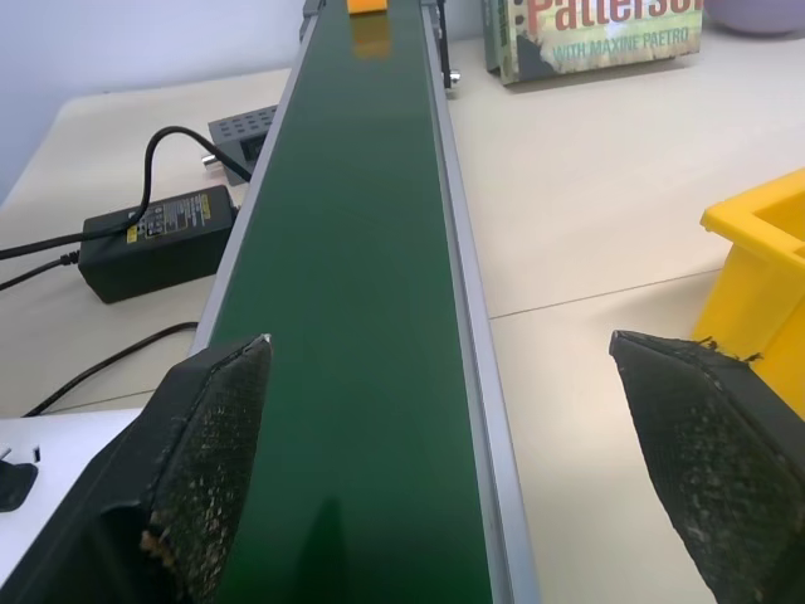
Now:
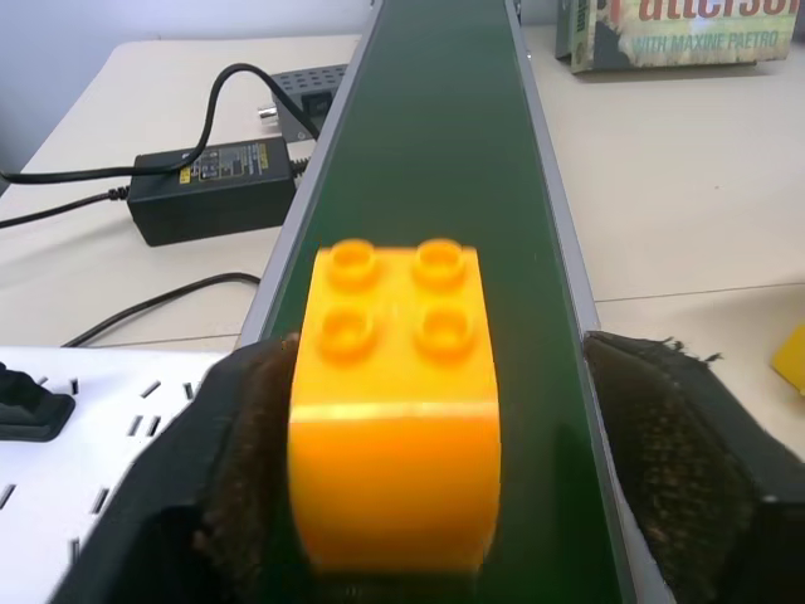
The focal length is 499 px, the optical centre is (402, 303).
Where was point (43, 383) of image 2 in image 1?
[6, 455]
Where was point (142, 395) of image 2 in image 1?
hidden
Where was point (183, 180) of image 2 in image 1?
[130, 239]
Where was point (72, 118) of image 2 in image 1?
[23, 183]
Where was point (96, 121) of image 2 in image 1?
[47, 183]
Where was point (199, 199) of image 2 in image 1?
[146, 255]
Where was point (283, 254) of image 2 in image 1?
[208, 315]
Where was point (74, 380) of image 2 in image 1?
[36, 448]
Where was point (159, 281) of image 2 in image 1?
[116, 338]
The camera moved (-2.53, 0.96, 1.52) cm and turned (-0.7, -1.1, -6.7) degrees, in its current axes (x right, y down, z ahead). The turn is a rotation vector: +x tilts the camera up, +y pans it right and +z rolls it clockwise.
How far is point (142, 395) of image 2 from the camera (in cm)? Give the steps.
Same point in image 1: hidden, so can't triangulate
Depth ≈ 17.3 cm
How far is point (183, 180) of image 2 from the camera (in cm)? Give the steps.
Same point in image 1: (130, 239)
Lens distortion: small
With the camera's turn undone = (130, 239) rotated by (0.7, 1.1, 6.7) degrees = (151, 203)
Shift in x = 151 - 183 = -32 px
Pixels from centre = 151 - 402 = -251 px
Depth = (focal length · move right - pixels from centre · move ahead) / shift = (499 · (-2.53) - (-251) · 1.52) / (-32) = (-1262.47 - (-381.52)) / (-32) = -880.95 / (-32) = 27.5 cm
